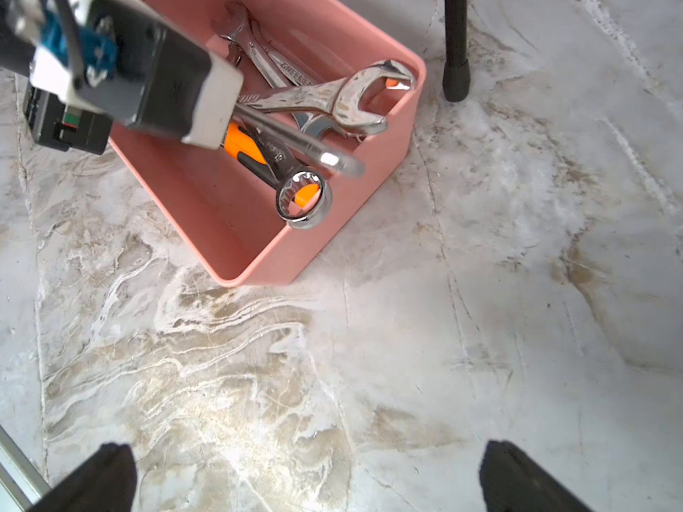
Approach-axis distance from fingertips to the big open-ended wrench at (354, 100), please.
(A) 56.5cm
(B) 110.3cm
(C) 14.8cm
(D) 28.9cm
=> C
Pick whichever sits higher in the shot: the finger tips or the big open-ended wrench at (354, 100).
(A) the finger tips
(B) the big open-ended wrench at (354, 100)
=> B
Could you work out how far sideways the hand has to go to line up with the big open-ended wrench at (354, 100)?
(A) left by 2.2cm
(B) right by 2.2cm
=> B
